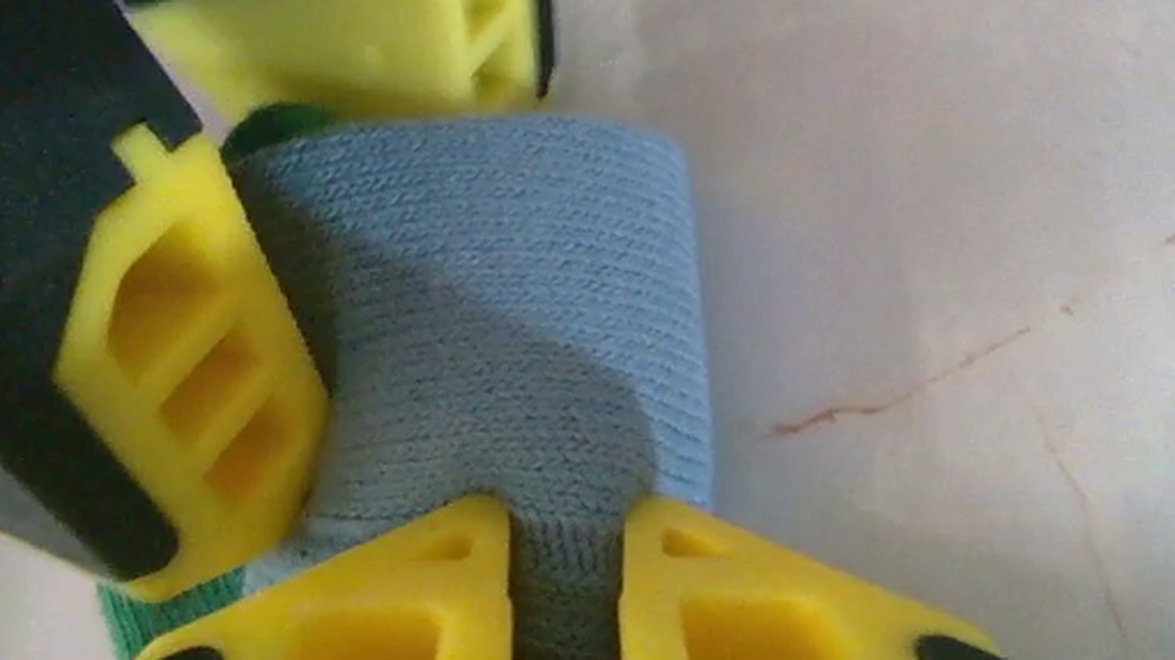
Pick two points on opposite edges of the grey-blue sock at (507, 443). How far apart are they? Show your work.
True size ≈ 4.0 cm
Edge pixels: (322, 454), (708, 433)
Apparent size = sqrt((708 - 322)^2 + (454 - 433)^2) = 387 px
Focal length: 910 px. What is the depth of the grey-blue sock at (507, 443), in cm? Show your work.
Distance from the camera = focal length * true size / apparent size = 910 * 4.0 / 387 = 9.4 cm
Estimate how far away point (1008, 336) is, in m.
0.10
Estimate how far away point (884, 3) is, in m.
0.12
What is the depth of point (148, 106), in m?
0.06
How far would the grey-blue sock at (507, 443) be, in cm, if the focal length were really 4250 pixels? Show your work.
Distance from the camera = focal length * true size / apparent size = 4250 * 4.0 / 387 = 43.9 cm
